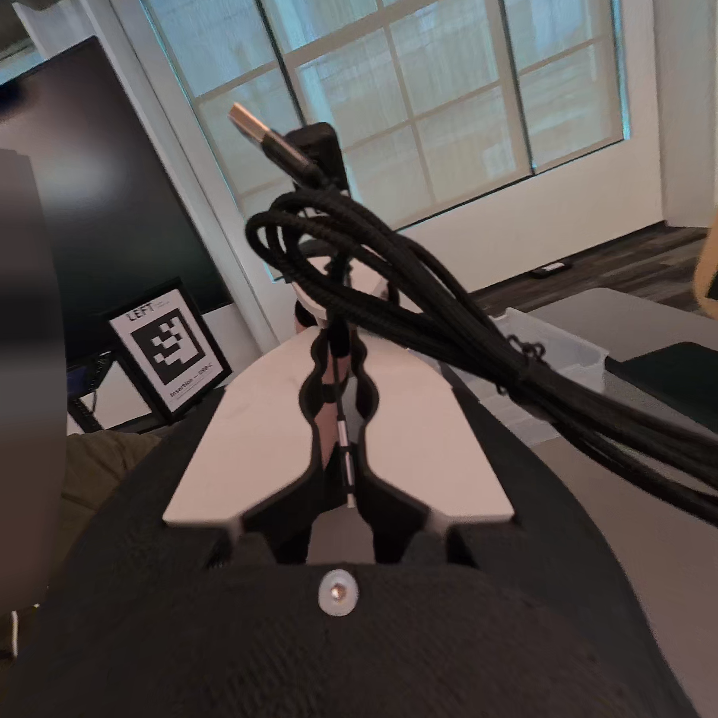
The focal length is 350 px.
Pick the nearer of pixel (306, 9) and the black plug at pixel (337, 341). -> the black plug at pixel (337, 341)
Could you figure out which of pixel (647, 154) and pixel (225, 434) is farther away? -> pixel (647, 154)
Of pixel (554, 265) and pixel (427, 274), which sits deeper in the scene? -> pixel (554, 265)
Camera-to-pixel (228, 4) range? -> around 2.24 metres
